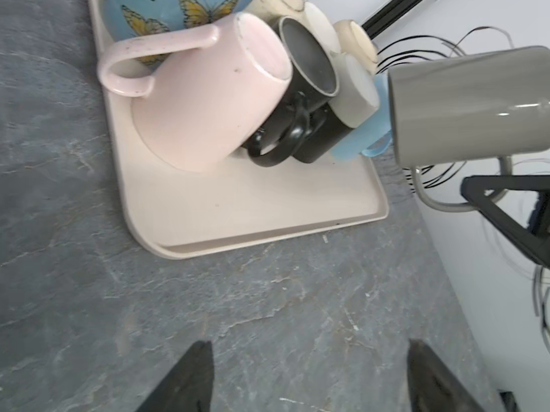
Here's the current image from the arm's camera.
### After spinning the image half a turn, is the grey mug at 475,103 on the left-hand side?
yes

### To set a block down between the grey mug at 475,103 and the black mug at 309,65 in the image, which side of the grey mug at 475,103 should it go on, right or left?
left

